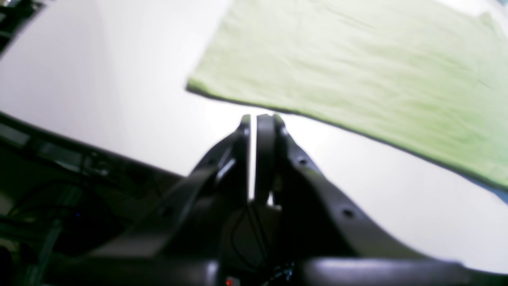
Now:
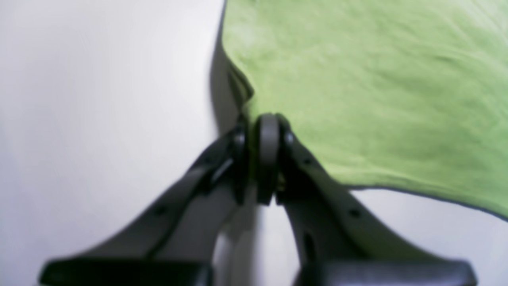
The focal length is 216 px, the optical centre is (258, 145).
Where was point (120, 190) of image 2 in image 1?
[156, 100]
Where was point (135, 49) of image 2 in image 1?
[173, 53]
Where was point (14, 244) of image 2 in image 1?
[106, 116]
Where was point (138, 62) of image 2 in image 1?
[173, 57]
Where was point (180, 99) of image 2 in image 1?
[189, 70]
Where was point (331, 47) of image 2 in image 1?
[264, 54]
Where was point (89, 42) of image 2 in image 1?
[155, 51]
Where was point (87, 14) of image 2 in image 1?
[156, 42]
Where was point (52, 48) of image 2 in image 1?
[141, 52]
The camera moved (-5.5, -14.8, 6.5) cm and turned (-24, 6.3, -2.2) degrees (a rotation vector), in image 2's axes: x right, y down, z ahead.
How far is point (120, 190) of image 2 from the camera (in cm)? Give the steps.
Match in image 1: (156, 100)
Lens distortion: small
Corrected for the turn = (156, 100) rotated by (24, -6.3, 2.2) degrees = (102, -25)
Disparity in y = -25 - 190 = -215 px
Pixels from centre = -25 - 145 = -170 px
Depth = (focal length * move down - pixels from centre * move ahead) / disparity = (216 * (-14.8) - (-170) * 6.5) / (-215) = (-3196.8 - (-1105)) / (-215) = -2091.8 / (-215) = 9.7 cm
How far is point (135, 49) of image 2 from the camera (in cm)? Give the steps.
Match in image 1: (173, 53)
Lens distortion: small
Corrected for the turn = (173, 53) rotated by (24, -6.3, 2.2) degrees = (113, -106)
Disparity in y = -106 - 49 = -155 px
Pixels from centre = -106 - 145 = -251 px
Depth = (focal length * move down - pixels from centre * move ahead) / disparity = (216 * (-14.8) - (-251) * 6.5) / (-155) = (-3196.8 - (-1631.5)) / (-155) = -1565.3 / (-155) = 10.1 cm
